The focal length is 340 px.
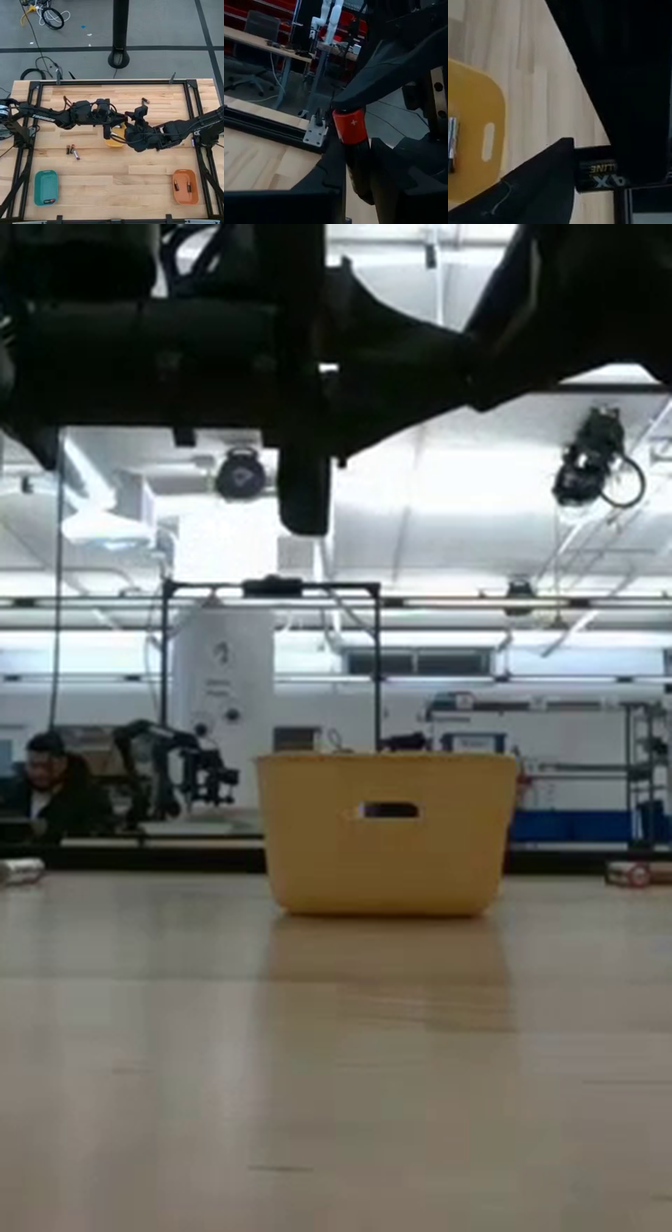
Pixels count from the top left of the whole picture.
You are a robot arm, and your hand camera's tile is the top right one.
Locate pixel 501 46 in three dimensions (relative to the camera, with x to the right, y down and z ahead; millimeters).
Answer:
(-63, -74, 389)

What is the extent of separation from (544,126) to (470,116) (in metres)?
0.11

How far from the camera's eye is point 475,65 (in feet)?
1.18

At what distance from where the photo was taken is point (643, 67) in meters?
0.09

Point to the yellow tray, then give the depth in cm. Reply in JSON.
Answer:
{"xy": [495, 113], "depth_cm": 30.8}

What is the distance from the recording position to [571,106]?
45.8cm

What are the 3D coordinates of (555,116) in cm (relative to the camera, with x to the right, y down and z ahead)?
(-0.4, 0.5, 43.1)

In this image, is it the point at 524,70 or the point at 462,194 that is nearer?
the point at 462,194

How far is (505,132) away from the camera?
0.30 meters

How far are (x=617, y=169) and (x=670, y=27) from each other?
4.2 centimetres

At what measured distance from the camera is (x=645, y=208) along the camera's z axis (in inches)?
55.63

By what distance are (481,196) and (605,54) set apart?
0.155 ft

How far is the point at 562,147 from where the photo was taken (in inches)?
3.81

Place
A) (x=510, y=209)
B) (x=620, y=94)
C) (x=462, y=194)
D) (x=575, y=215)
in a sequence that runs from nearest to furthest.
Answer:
(x=510, y=209), (x=620, y=94), (x=462, y=194), (x=575, y=215)

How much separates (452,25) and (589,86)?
0.952 feet

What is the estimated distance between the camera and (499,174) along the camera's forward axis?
287 mm

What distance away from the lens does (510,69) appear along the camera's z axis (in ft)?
1.29

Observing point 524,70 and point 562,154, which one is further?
point 524,70
